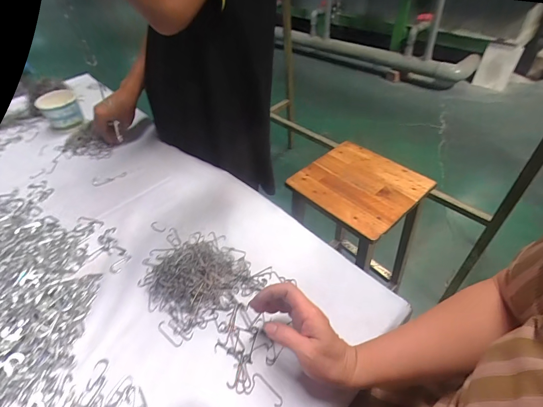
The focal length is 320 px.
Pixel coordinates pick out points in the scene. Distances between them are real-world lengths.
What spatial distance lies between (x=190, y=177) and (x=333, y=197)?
38.3 cm

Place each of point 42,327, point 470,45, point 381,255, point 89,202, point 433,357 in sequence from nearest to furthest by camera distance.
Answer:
point 433,357 < point 42,327 < point 89,202 < point 381,255 < point 470,45

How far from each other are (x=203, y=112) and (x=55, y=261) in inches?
13.64

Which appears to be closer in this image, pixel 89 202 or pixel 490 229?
pixel 89 202

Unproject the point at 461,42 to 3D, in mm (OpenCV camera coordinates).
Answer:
(1298, -1107, 2162)

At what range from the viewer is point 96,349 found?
41.4 centimetres

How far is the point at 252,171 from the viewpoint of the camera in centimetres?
70.6

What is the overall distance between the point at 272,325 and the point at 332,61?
2.682m

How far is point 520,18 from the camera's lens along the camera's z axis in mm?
2134

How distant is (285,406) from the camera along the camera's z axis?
1.167 feet

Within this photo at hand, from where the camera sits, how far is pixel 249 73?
1.849 ft

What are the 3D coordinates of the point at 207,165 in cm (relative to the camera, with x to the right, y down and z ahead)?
(-13.2, -7.8, 65.1)

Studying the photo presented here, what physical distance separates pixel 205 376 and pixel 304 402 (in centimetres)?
12.1

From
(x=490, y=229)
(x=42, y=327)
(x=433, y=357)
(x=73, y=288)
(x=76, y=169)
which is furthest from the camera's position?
(x=490, y=229)

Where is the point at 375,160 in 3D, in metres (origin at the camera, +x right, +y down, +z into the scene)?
(0.300, -0.124, 0.908)

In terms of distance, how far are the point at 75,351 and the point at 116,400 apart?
0.092 m

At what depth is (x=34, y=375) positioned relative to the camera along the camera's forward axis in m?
0.388

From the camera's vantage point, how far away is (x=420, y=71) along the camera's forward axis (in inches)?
94.82

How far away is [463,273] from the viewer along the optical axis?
105.7cm

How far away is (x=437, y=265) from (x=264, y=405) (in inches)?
55.02

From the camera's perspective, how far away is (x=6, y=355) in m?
0.396

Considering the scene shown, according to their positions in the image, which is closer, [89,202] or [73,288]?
[73,288]

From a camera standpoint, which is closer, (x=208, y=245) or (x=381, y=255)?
(x=208, y=245)
